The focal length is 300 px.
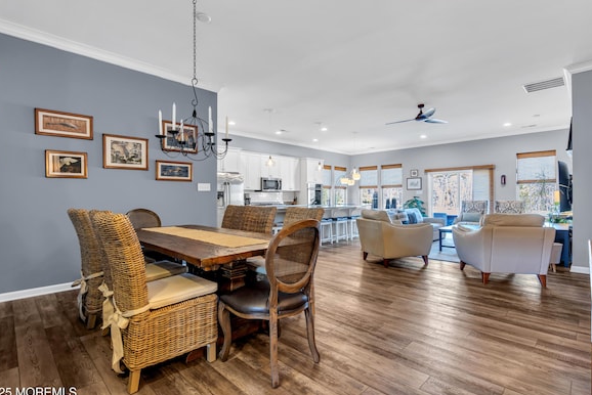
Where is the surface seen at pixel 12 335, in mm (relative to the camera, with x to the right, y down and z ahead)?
(-2196, 1069, 2374)

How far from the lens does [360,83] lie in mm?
4459

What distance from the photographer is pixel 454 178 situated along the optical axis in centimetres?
858

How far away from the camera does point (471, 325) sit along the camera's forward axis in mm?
2496

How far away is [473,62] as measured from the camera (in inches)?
147

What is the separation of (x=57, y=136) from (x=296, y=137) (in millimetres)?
5816

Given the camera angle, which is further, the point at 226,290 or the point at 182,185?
the point at 182,185

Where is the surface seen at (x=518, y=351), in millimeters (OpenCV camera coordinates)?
(1568, 1083, 2074)

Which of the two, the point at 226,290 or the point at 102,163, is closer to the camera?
the point at 226,290

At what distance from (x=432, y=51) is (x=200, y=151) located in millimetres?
3395

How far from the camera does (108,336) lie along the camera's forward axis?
7.77ft

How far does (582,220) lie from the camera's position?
3836 mm

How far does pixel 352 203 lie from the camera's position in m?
11.1

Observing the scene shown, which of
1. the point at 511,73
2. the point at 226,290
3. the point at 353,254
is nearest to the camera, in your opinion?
the point at 226,290

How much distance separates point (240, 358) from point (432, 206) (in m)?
8.34

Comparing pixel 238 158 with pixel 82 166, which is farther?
pixel 238 158

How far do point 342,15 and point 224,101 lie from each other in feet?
10.2

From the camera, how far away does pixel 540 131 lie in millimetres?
7130

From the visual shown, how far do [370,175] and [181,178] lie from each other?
301 inches

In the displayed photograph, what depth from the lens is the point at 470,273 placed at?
4145 millimetres

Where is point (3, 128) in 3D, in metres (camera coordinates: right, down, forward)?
(-2.97, -0.70, 3.09)

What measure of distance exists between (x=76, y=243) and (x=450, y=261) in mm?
5314

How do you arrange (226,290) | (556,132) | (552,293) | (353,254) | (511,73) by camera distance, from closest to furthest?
(226,290) < (552,293) < (511,73) < (353,254) < (556,132)
